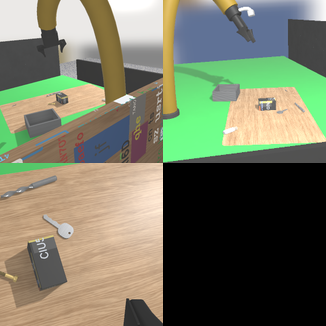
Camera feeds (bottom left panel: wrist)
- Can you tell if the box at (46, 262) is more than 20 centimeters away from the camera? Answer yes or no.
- yes
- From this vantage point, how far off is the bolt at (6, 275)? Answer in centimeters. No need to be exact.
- 36 centimeters
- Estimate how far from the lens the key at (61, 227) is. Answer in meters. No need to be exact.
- 0.41 meters
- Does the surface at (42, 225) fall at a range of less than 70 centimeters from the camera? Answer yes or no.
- yes
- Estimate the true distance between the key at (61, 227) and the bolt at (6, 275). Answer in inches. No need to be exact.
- 5 inches
